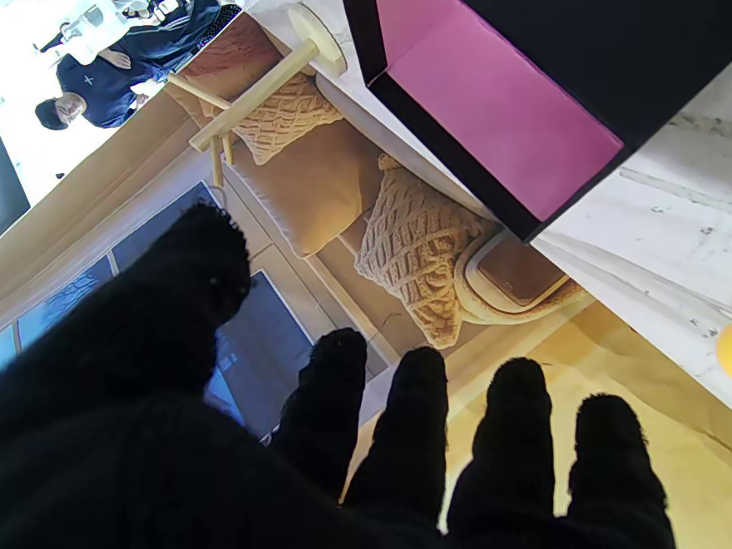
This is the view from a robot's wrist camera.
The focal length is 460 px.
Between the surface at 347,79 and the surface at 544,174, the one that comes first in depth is the surface at 544,174.
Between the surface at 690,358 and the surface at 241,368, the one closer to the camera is the surface at 690,358.
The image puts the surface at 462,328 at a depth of 21.8 inches.
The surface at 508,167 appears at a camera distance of 9.3 inches.
